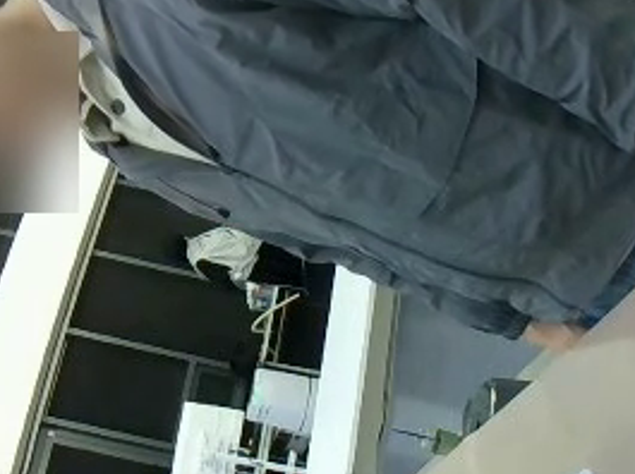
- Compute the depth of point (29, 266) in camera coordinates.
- 595cm.
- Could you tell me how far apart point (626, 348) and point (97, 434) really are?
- 555cm.
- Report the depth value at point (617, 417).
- 79cm.
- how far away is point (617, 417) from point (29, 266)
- 566cm.
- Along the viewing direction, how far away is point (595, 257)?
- 86cm.
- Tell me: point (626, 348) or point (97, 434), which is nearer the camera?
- Point (626, 348).
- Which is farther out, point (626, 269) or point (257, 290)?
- Point (257, 290).
